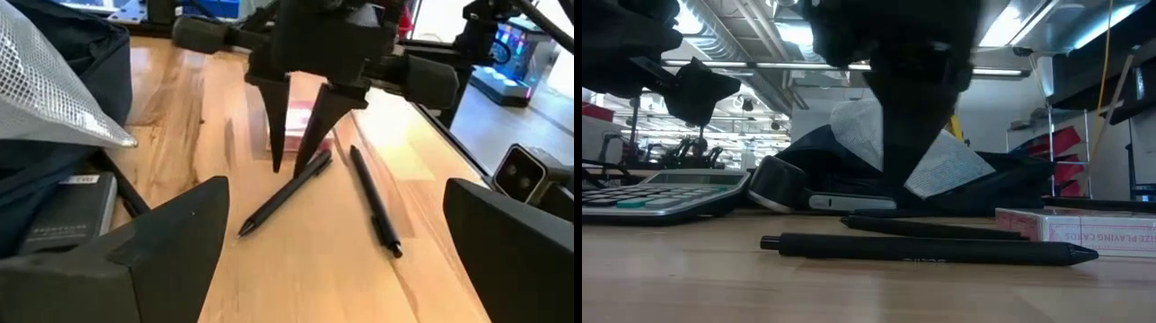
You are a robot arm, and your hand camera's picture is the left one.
Prompt: how far ahead of the gripper tips is the black pen at (274,206) along its axis
Response: 15.6 centimetres.

Prompt: How far do the fingertips need to slide left or right to match up with the black pen at (274,206)?
Response: 3.2 centimetres left.

